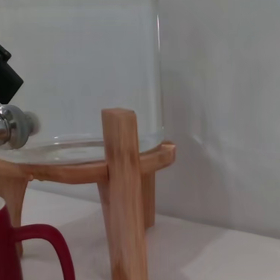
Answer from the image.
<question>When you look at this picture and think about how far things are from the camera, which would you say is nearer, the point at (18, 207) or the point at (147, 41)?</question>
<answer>the point at (147, 41)</answer>
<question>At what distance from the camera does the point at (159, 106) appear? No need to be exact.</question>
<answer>38 cm</answer>
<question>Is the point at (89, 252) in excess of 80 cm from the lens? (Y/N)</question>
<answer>N</answer>
